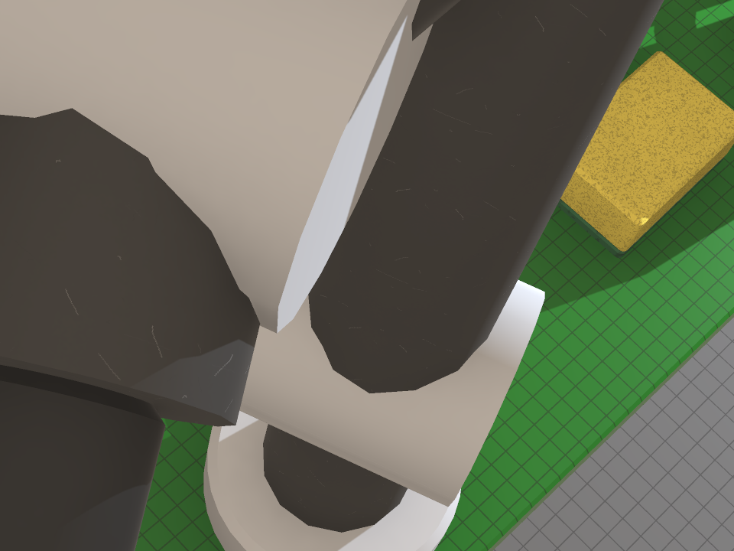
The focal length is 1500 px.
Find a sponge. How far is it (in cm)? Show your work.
Location: (647, 154)
Edges: (580, 226), (703, 85)
Size in pixels = √((703 − 580)² + (226 − 85)²) = 187 px
Real size ≈ 9.8 cm
Distance from the camera = focal length × real size ÷ size in pixels = 1500 × 9.8 ÷ 187 = 78.6 cm
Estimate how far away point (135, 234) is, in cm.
25.4
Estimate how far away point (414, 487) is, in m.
0.53
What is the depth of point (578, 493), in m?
1.35
